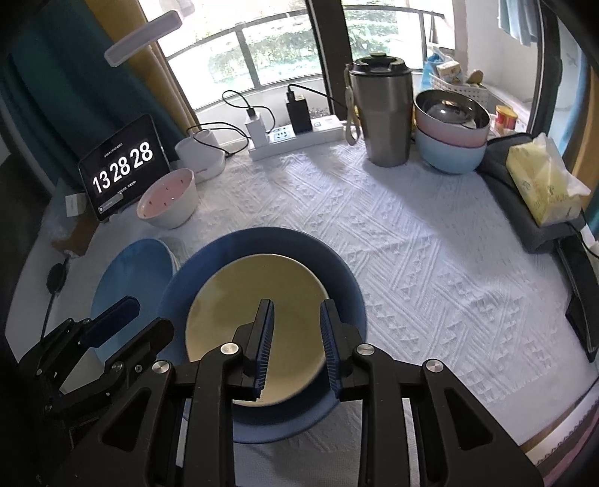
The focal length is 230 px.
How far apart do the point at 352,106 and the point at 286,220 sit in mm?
197

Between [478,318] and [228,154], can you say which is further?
[228,154]

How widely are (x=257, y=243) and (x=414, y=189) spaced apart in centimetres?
23.1

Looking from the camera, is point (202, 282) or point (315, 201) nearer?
point (202, 282)

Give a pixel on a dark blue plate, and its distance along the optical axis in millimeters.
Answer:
(337, 277), 157 millimeters

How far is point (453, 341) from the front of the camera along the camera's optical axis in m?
0.17

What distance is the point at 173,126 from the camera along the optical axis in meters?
0.42

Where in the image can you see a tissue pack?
[543,184]

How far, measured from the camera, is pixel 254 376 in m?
0.07

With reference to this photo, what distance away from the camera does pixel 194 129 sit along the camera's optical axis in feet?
1.41

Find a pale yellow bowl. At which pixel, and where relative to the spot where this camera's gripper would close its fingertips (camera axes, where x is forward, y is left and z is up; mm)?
(232, 300), offset (51, 53, -9)

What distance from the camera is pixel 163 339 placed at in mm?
118

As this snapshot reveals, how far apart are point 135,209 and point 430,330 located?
1.886ft

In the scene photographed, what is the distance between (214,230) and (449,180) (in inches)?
14.16

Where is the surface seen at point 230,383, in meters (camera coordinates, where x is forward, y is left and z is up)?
(0.065, 0.022, -0.046)

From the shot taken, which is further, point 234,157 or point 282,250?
point 234,157

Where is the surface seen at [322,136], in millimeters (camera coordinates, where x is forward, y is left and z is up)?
(396, -49, 202)

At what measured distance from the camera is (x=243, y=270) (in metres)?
0.18

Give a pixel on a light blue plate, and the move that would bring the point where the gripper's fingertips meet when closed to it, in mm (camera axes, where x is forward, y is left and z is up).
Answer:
[131, 270], offset (166, 261, -4)

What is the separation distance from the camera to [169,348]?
15.8 centimetres

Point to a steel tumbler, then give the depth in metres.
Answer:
(382,116), 0.258 metres

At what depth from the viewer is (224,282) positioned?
0.606 feet
